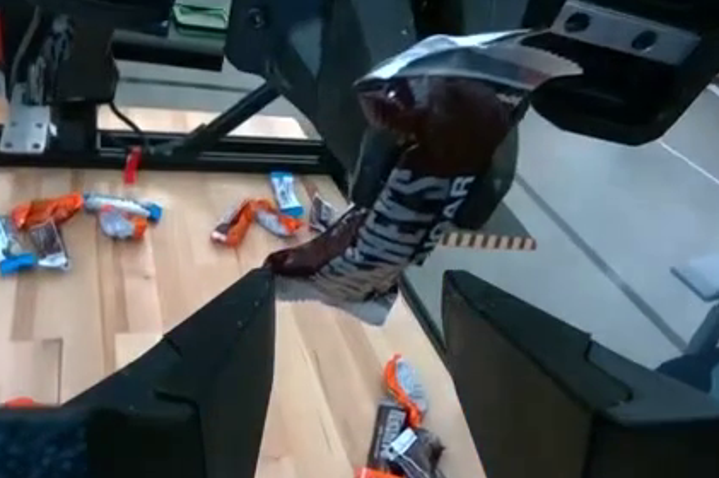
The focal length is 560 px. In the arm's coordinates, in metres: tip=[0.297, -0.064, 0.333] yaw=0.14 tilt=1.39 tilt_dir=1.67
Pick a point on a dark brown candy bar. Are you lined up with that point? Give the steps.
Dark brown candy bar: pixel (405, 183)
Going straight down, the gripper lands at: (361, 292)
Error right in the image ≈ -0.004 m
Error up in the image ≈ -0.018 m, ignoring height (the point only appears above the landing spot because of the viewpoint)
Image right, in the arm's axes = (cos(yaw), sin(yaw)) = (cos(0.14), sin(0.14)) = (0.990, 0.140)
Image up, in the arm's axes = (-sin(yaw), cos(yaw)) = (-0.140, 0.990)
Move = error right * image right + error up * image up = -0.004 * (0.990, 0.140) + (-0.018) * (-0.140, 0.990) = (-0.001, -0.018) m
Target = tip + move = (0.297, -0.064) + (-0.001, -0.018) = (0.296, -0.082) m
Length of the move = sqrt((-0.001)^2 + (-0.018)^2) = 0.018 m
Lined up (within 0.02 m)? 0.018 < 0.02, so yes
